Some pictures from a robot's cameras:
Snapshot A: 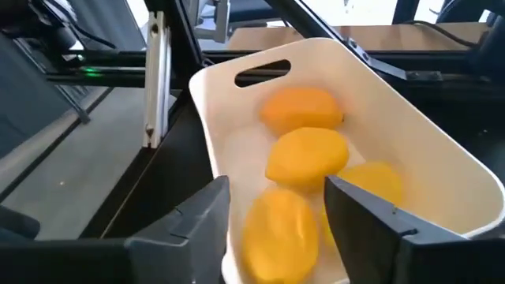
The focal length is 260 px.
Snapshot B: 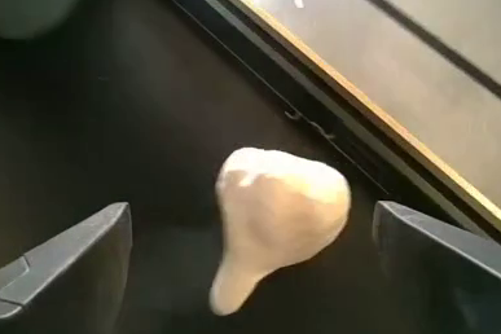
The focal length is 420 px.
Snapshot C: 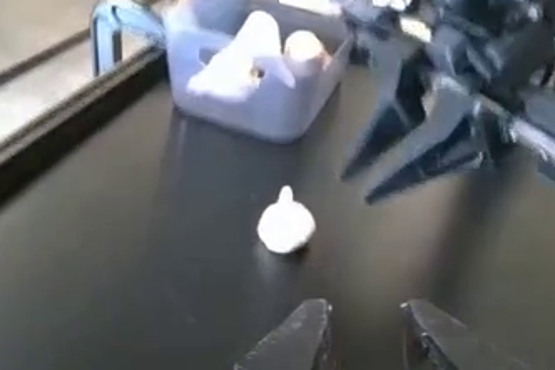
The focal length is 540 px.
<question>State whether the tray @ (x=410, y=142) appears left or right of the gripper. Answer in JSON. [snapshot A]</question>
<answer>{"answer": "right"}</answer>
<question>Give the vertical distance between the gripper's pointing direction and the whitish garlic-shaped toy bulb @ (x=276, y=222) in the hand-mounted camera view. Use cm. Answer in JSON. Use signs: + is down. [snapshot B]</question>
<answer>{"down_cm": 2.7}</answer>
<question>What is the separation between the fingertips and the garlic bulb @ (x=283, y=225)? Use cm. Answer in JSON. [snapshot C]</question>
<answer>{"answer_cm": 25.3}</answer>
